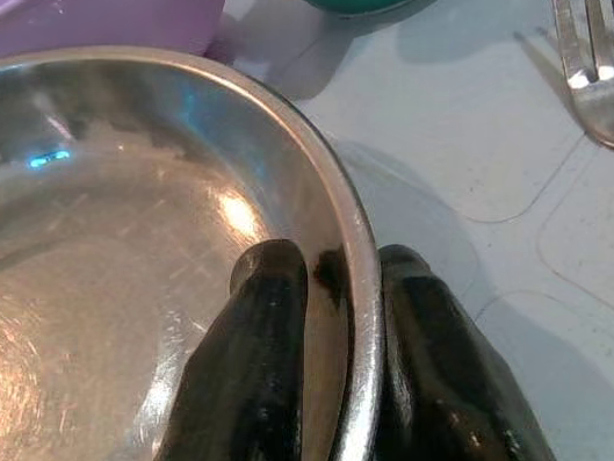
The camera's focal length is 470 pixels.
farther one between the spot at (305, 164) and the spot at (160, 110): the spot at (160, 110)
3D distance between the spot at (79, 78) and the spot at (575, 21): 138 mm
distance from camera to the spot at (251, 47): 213 mm
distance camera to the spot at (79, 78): 136 mm
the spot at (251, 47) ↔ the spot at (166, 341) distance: 147 mm
